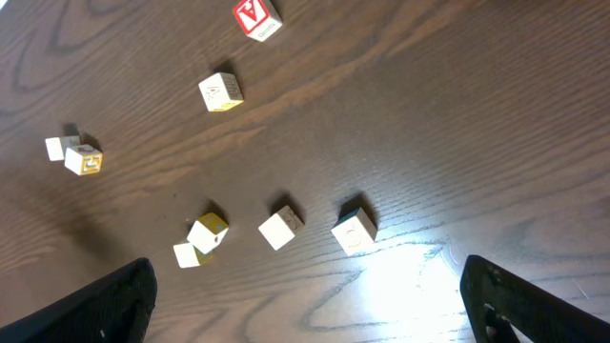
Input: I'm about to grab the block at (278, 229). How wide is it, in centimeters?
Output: 3.9
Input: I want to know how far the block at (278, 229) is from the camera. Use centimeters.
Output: 31.7
